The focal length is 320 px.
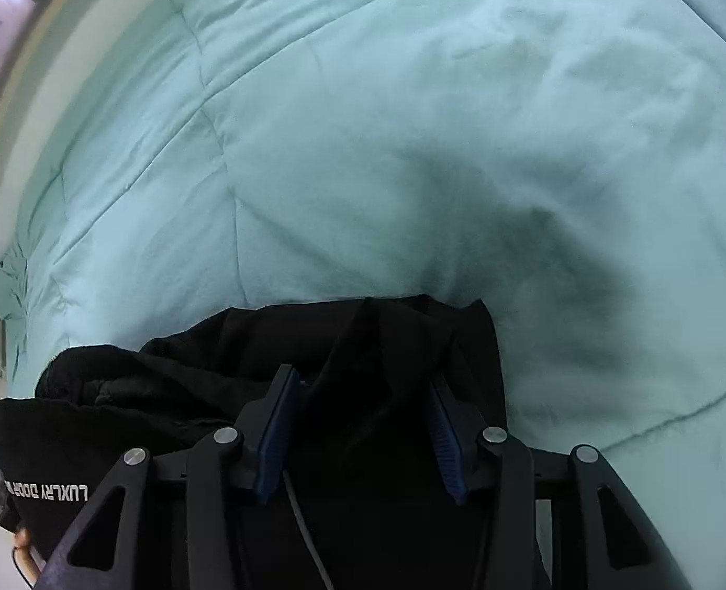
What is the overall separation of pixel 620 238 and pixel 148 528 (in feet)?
0.557

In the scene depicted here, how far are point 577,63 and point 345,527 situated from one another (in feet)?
0.767

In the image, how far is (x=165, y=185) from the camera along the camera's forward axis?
0.673 ft

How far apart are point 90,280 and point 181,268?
0.589ft

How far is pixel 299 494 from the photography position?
118mm

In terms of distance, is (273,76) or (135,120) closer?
(273,76)

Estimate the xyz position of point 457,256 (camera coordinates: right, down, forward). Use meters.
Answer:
(0.038, -0.016, 0.127)

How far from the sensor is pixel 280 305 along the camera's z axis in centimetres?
15.0

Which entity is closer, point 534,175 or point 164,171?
point 534,175

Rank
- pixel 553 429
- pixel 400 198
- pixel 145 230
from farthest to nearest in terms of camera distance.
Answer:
pixel 145 230, pixel 400 198, pixel 553 429

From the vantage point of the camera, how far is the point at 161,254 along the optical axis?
0.195 m

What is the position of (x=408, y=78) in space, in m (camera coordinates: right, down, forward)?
(0.023, -0.108, 0.134)

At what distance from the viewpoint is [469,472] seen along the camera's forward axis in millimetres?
67

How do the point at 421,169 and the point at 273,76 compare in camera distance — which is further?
the point at 273,76

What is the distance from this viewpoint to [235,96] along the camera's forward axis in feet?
0.621

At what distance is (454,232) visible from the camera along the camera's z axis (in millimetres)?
127

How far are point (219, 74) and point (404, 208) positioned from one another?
0.709 feet

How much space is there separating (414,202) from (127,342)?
238mm

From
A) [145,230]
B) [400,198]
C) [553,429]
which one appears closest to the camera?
[553,429]

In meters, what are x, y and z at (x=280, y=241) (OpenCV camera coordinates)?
(-0.042, -0.027, 0.159)

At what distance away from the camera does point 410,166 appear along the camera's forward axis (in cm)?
13.4

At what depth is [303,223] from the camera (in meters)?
0.154

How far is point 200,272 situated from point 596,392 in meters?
0.212
